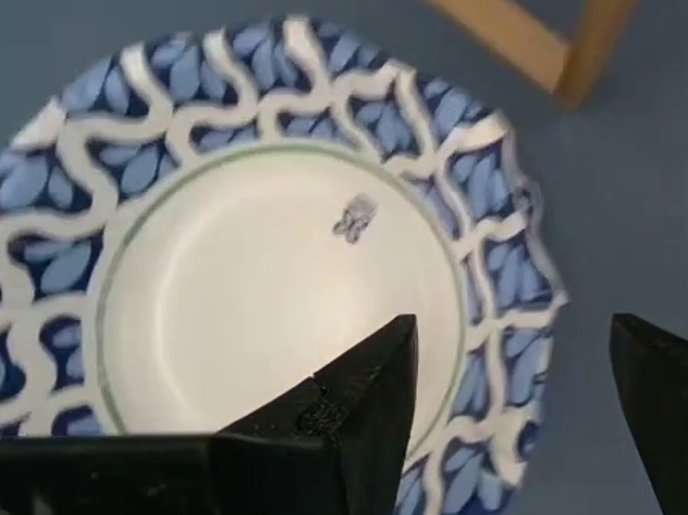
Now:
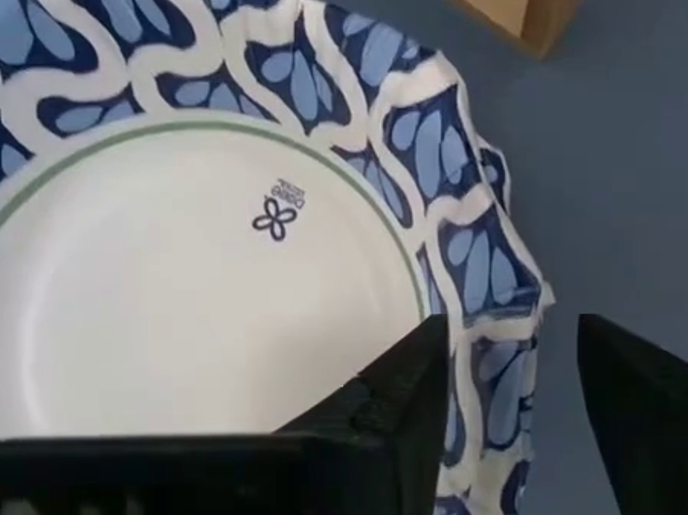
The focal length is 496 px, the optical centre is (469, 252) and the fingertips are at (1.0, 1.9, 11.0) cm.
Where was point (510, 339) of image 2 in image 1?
[529, 327]
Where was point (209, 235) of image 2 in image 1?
[299, 235]
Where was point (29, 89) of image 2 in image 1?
[188, 117]
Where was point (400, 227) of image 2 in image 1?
[449, 239]
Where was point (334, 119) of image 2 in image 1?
[407, 155]
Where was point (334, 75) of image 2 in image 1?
[412, 124]
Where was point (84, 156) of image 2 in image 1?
[214, 166]
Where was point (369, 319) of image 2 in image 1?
[420, 310]
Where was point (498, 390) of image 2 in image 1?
[518, 365]
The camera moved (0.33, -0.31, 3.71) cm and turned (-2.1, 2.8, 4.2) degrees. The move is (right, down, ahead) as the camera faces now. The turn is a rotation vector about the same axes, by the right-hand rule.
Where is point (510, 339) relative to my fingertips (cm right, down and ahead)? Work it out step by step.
In image 1: (529, 327)
Lens distortion: small
With the camera's turn undone = (529, 327) rotated by (2.1, -2.8, -4.2) degrees = (509, 305)
Disparity in y = 305 - 339 = -34 px
Pixels from centre = 305 - 252 = 53 px
Depth = (focal length · move down - pixels from centre · move ahead) / disparity = (496 · (-0.31) - 53 · 3.71) / (-34) = (-153.76 - 196.63) / (-34) = -350.39 / (-34) = 10.3 cm
Right of the camera = (x - centre x) · depth / focal length = (510 - 469) · 10.3 / 496 = 0.9 cm
Down from the camera = (y - centre y) · depth / focal length = (339 - 252) · 10.3 / 496 = 1.8 cm
Offset = (right, down, depth) - fingertips = (0.9, 1.8, 10.3) - (1.0, 1.9, 11.0) = (-0.1, -0.1, -0.7) cm
Would closing now pinch that exact spot? yes
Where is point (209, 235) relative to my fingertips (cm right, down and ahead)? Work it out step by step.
In image 1: (299, 235)
Lens distortion: small
With the camera's turn undone = (299, 235) rotated by (2.1, -2.8, -4.2) degrees = (270, 230)
Disparity in x = 270 - 209 = 61 px
Pixels from centre = 270 - 469 = -199 px
Depth = (focal length · move right - pixels from centre · move ahead) / disparity = (496 · 0.33 - (-199) · 3.71) / 61 = (163.68 - (-738.29)) / 61 = 901.97 / 61 = 14.8 cm
Right of the camera = (x - centre x) · depth / focal length = (209 - 469) · 14.8 / 496 = -7.8 cm
Down from the camera = (y - centre y) · depth / focal length = (235 - 252) · 14.8 / 496 = -0.5 cm
Offset = (right, down, depth) - fingertips = (-7.8, -0.5, 14.8) - (1.0, 1.9, 11.0) = (-8.8, -2.4, 3.8) cm
Would closing now pinch that exact spot? no
